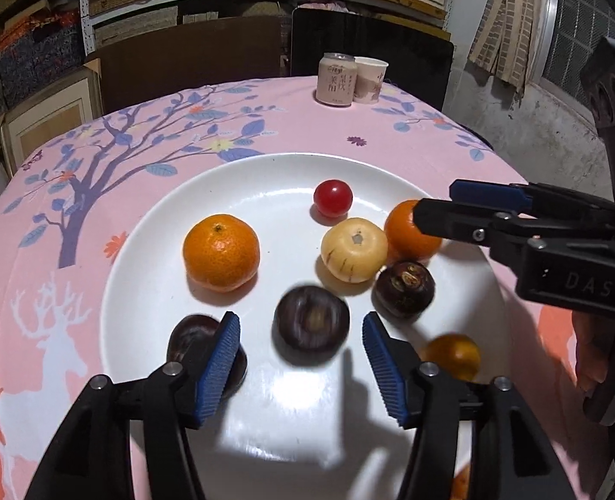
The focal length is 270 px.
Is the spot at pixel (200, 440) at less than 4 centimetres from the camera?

No.

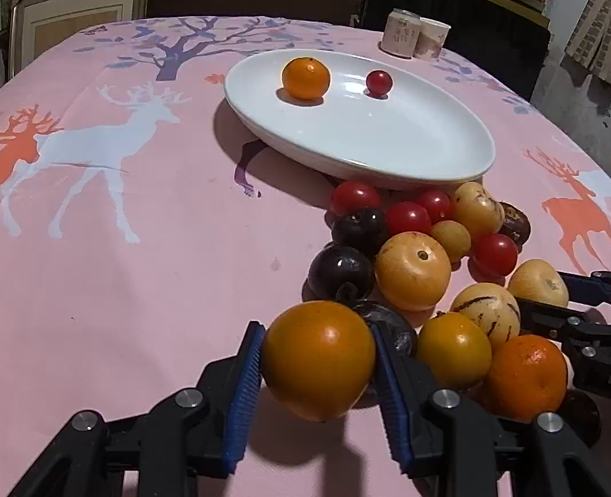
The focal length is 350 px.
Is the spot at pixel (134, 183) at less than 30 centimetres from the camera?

Yes.

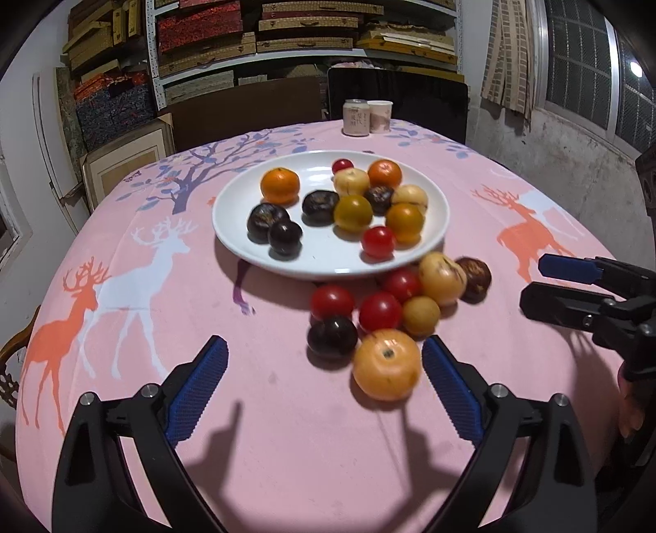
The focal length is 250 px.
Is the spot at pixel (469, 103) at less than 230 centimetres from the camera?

Yes.

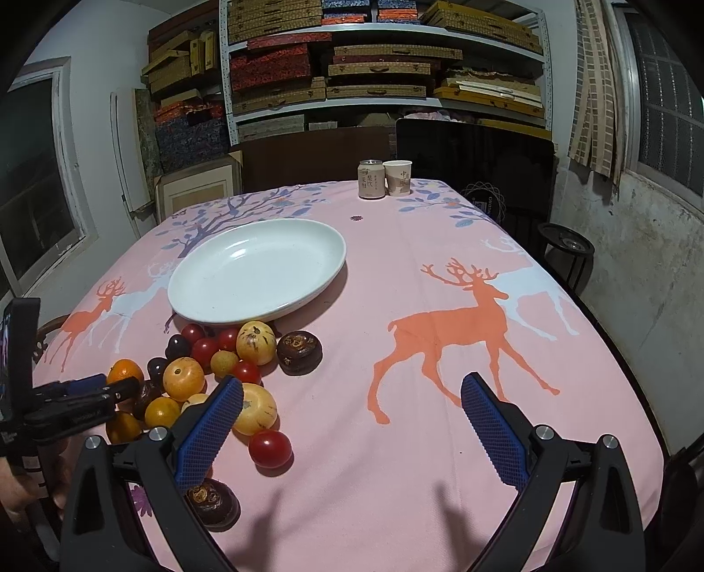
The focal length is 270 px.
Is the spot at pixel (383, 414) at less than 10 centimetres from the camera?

No.

